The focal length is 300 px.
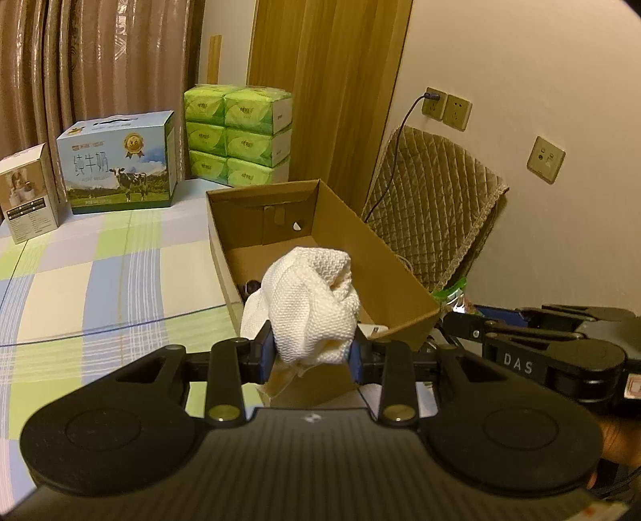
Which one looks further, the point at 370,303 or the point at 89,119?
the point at 89,119

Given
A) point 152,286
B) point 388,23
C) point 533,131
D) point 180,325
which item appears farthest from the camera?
point 388,23

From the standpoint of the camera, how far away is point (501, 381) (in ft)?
0.213

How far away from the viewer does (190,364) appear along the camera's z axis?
0.298 feet

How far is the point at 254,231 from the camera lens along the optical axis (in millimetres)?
560

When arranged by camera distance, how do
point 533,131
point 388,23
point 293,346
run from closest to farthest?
point 293,346 → point 533,131 → point 388,23

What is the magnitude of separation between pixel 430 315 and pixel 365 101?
2.628 feet

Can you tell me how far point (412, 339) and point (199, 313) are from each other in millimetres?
315

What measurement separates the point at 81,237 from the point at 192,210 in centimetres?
27.5

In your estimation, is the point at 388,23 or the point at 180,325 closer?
the point at 180,325

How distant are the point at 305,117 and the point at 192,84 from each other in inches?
34.38

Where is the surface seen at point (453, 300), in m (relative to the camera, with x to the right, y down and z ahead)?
(0.114, 0.037, 0.223)

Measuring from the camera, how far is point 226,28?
76.0cm

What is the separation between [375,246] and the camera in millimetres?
438

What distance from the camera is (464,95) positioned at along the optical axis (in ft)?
2.240

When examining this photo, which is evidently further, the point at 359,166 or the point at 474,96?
the point at 359,166

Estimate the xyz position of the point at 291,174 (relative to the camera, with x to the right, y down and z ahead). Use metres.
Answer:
(-0.066, -0.250, 0.909)

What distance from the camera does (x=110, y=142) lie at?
0.503 metres

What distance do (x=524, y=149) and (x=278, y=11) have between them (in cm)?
71.1

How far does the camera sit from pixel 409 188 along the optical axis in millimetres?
877

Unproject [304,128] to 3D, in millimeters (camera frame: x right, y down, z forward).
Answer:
(-25, -377, 833)

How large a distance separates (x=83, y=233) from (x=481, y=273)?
1046mm

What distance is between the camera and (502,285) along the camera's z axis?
2.372ft
